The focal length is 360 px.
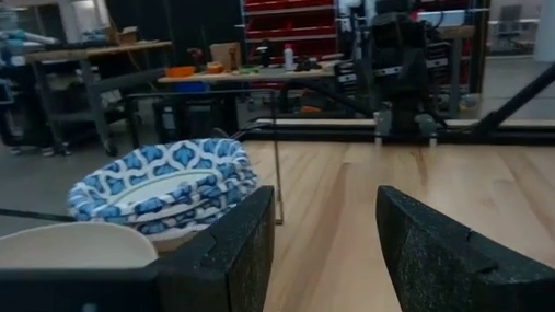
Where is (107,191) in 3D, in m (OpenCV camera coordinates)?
(-0.189, 0.039, 0.409)

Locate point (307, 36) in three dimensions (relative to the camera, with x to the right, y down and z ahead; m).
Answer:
(0.297, -1.191, 3.486)

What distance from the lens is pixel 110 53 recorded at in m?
3.662

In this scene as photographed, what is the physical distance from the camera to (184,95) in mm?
3123

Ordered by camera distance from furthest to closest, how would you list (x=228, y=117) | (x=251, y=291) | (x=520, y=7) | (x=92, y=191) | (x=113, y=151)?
1. (x=520, y=7)
2. (x=113, y=151)
3. (x=228, y=117)
4. (x=92, y=191)
5. (x=251, y=291)

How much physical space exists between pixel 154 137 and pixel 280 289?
136.29 inches

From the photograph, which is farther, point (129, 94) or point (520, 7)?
point (520, 7)

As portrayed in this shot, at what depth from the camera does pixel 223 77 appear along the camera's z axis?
3177 millimetres

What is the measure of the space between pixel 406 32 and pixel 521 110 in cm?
48.3

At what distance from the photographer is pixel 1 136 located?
3.851m

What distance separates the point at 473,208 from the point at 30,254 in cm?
49.1

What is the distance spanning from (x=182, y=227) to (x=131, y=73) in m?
3.836

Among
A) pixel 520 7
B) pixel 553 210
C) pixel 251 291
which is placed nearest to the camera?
pixel 251 291

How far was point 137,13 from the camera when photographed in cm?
433.7

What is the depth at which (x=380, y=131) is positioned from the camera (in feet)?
2.426

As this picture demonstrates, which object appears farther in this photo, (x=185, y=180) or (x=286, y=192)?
(x=286, y=192)

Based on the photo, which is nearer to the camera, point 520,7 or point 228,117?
point 228,117

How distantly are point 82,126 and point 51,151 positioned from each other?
1.248ft

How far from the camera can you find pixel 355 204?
0.506 m

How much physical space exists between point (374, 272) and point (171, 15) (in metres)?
4.421

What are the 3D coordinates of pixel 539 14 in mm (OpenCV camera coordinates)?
(3257, -1757, 4114)

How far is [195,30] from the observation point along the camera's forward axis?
410.6 cm

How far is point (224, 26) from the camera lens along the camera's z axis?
400.2 centimetres
